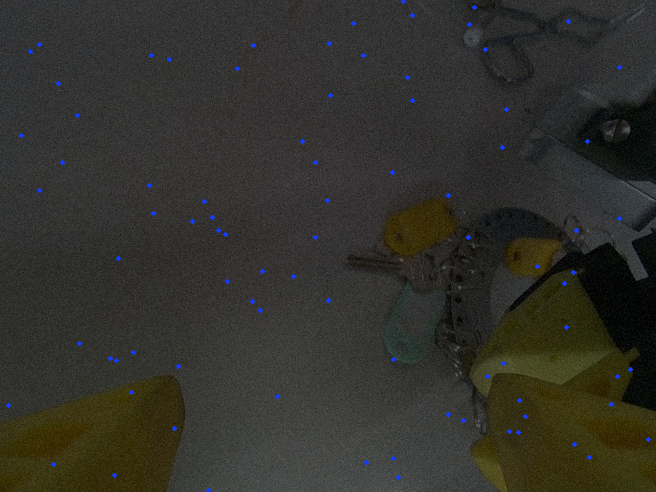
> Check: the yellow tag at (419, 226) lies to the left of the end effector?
nope
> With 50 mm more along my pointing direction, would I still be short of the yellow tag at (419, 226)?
yep
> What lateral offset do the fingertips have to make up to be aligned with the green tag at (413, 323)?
right 38 mm
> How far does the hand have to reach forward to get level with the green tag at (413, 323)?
approximately 89 mm
